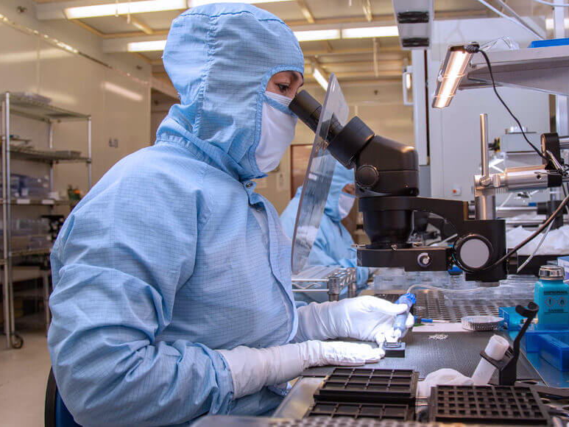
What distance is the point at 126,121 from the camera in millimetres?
7213

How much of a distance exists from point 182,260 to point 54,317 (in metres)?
0.24

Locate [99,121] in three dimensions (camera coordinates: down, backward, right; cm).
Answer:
(-123, -663, -247)

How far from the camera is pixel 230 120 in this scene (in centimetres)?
115

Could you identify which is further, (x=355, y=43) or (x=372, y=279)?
(x=355, y=43)

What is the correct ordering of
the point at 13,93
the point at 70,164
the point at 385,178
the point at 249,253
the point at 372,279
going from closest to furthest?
the point at 385,178
the point at 249,253
the point at 372,279
the point at 13,93
the point at 70,164

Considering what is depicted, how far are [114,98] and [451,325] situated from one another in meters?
6.54

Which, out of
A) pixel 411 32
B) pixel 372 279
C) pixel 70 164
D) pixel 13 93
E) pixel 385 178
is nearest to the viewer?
pixel 385 178

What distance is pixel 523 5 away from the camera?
3.13 meters

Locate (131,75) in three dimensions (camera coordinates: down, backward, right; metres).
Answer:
(-2.04, -7.32, -2.26)

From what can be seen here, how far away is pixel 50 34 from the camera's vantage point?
19.1ft

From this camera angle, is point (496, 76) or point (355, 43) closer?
point (496, 76)

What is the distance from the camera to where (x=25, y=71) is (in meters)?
5.37

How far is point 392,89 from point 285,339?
8.18 meters

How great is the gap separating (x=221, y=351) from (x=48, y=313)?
4.37 meters

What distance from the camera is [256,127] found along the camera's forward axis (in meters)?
1.17

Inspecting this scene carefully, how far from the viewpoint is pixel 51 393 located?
101 centimetres

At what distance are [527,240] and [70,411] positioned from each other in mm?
883

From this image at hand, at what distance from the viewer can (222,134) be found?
1156mm

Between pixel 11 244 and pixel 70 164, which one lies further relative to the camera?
pixel 70 164

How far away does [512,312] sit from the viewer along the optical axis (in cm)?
130

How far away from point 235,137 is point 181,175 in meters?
0.17

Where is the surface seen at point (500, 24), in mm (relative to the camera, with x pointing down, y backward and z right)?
(-1185, -3108, 1353)
